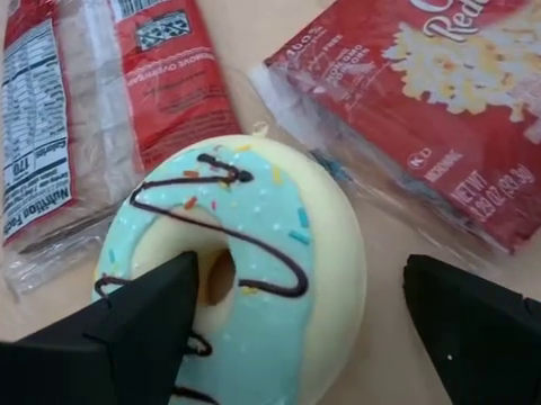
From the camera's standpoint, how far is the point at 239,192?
0.09 meters

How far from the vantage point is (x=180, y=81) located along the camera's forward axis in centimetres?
13.9

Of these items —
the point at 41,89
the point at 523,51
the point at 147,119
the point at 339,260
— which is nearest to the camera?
the point at 339,260

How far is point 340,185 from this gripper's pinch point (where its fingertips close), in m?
0.03

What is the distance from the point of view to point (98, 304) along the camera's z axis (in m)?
0.07

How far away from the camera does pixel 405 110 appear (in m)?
0.11

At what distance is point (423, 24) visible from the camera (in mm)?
125

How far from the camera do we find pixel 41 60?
0.535 feet

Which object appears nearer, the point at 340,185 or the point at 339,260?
the point at 339,260

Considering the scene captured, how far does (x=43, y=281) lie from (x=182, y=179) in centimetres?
8.5

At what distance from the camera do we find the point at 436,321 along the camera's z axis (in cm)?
8.8

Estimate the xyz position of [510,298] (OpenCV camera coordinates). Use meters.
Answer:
(0.049, 0.020, 0.074)

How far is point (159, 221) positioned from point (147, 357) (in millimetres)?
38

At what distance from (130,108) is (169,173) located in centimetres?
5.3

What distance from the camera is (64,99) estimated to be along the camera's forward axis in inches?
5.91

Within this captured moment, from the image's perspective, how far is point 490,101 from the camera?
10.5cm

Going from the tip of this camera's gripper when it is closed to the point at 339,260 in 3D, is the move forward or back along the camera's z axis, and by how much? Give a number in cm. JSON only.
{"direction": "back", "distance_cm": 2.3}

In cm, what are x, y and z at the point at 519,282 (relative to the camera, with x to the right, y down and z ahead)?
(6.8, 2.2, 10.1)

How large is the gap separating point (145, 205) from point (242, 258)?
3.3 cm

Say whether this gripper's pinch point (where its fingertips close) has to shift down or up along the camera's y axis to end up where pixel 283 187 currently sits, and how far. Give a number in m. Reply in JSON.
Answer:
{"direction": "up", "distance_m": 0.023}

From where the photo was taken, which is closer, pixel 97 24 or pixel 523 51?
pixel 523 51

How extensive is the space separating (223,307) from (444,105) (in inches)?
3.37

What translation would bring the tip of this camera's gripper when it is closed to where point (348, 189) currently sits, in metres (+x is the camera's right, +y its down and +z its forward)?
(0.018, -0.023, 0.012)

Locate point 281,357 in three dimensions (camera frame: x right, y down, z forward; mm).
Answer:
(2, 36, 84)

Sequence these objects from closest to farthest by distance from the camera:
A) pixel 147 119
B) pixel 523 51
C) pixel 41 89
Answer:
1. pixel 523 51
2. pixel 147 119
3. pixel 41 89

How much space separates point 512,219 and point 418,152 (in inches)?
1.17
